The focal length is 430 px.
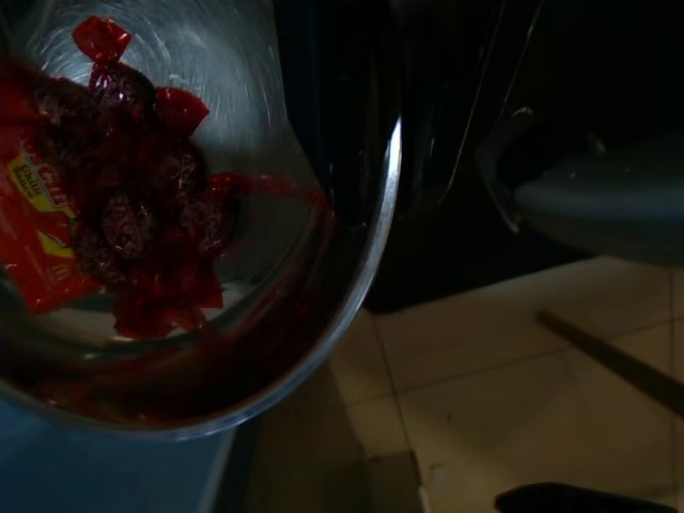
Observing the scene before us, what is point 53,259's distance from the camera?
5.48 inches

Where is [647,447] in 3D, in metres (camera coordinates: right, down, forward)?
(0.587, 0.377, 0.833)

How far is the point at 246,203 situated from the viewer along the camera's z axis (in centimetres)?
13.6

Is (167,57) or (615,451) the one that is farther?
(615,451)

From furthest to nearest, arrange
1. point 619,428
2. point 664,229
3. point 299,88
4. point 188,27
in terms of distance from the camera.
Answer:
point 619,428 > point 664,229 > point 188,27 > point 299,88

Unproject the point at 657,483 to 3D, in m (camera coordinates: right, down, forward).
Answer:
(0.606, 0.446, 0.833)

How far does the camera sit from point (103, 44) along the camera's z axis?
136 millimetres

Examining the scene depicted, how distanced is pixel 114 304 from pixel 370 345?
735 millimetres

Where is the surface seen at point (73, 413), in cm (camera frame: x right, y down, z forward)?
(-7.2, 4.3, 11.5)

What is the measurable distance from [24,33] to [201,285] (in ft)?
0.356

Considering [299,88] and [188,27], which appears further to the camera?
[188,27]

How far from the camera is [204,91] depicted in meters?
0.133

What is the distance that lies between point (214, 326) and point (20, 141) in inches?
3.15

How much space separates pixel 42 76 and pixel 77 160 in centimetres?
2.8

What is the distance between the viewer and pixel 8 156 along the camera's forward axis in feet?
0.425

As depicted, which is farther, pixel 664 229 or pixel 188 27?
pixel 664 229

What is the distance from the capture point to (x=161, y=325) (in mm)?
143

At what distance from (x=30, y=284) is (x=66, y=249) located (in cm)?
1.5

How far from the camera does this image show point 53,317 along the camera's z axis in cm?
14.6

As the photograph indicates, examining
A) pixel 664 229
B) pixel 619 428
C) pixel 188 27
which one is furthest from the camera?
pixel 619 428

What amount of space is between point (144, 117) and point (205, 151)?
2.0cm

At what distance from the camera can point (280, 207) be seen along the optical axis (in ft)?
0.426

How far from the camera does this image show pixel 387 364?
84.6 cm
